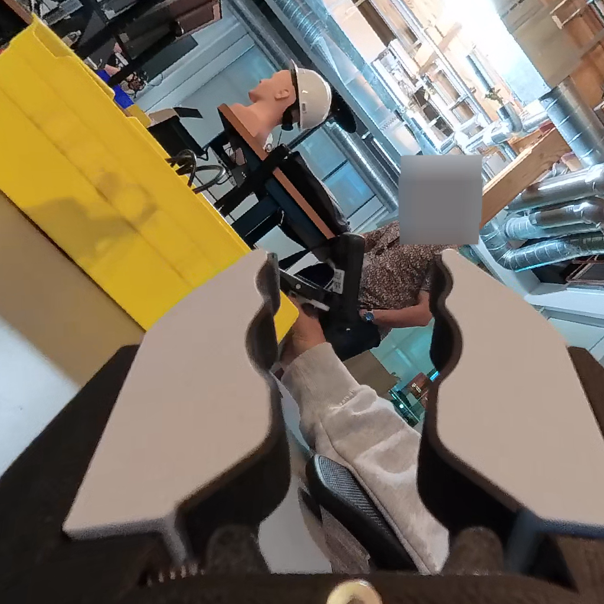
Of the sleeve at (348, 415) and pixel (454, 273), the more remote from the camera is the sleeve at (348, 415).
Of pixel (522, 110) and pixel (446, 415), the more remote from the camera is pixel (522, 110).
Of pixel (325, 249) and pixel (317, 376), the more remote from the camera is pixel (325, 249).
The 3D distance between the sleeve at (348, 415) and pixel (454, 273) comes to 0.408 m.
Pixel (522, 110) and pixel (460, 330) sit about 3.578 m from each other.
